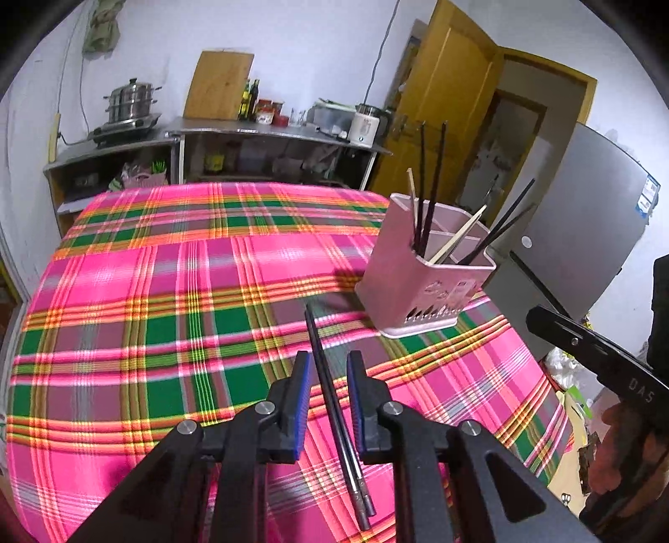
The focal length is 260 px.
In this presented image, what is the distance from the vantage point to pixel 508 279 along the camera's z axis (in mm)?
1022

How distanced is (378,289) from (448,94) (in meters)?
1.725

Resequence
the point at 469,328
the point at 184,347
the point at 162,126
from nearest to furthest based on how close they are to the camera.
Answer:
the point at 184,347 < the point at 469,328 < the point at 162,126

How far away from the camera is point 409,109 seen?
120.8 cm

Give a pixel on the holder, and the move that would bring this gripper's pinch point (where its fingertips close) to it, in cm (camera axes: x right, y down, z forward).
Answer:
[422,280], offset (9.2, -4.7, 11.7)

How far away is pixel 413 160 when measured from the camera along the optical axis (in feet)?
4.932

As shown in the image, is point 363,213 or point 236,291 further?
point 363,213

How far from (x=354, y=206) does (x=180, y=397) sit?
0.528 metres

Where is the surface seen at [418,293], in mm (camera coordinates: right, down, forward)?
(91, 1, 261)

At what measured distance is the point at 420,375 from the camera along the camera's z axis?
0.271 metres

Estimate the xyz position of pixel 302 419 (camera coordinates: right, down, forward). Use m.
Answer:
(-0.010, 0.042, 0.078)

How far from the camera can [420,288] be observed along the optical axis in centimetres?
25.6

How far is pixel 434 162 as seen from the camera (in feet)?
5.195

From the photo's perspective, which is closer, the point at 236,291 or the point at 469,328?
the point at 236,291

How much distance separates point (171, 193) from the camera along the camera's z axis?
42.5 centimetres

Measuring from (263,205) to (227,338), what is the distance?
310 millimetres

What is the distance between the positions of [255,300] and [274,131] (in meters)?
1.095

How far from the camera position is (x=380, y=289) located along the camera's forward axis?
1.000 feet
